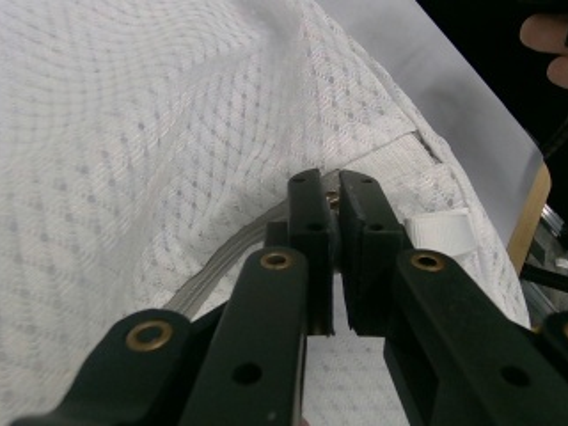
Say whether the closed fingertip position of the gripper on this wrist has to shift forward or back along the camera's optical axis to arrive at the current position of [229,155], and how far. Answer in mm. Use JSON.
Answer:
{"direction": "forward", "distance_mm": 37}

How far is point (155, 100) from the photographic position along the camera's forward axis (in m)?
0.15

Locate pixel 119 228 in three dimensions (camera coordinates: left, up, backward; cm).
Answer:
(5.0, -0.5, -12.1)

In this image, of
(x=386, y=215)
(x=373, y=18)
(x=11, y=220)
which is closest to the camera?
(x=386, y=215)

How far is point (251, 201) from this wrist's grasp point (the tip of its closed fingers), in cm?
3.7

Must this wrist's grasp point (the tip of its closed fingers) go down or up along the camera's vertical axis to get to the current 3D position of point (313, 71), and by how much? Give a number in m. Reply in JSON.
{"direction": "up", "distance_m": 0.056}

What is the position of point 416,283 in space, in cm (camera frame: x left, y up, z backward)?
(-2.4, -1.3, -7.0)

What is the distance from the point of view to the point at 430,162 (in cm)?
15.4

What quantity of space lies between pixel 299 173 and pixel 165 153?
0.05 metres

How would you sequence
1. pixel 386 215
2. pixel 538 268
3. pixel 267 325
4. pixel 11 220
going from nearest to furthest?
pixel 267 325
pixel 386 215
pixel 11 220
pixel 538 268

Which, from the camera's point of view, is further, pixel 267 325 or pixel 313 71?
pixel 313 71

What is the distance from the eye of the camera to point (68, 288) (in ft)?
0.35

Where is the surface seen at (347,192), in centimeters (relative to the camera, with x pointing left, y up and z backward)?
(-1.7, 0.5, -10.1)

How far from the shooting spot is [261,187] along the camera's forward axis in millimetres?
136

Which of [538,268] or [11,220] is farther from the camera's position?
[538,268]

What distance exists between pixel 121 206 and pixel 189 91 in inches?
2.27

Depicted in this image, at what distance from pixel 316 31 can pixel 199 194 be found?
8.0cm

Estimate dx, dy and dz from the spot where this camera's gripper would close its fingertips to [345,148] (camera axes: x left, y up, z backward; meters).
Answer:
(-0.007, 0.026, -0.030)

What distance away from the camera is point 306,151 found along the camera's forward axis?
0.443ft

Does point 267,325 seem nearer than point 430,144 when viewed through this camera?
Yes

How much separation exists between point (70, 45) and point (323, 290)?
14.0cm

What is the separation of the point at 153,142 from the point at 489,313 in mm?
123

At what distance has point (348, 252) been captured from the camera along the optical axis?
92 millimetres

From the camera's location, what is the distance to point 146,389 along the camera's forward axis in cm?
5.1

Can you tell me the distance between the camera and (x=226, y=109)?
16.0 cm

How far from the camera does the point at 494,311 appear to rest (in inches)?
2.41

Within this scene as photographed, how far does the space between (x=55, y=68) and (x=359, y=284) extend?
13.8 centimetres
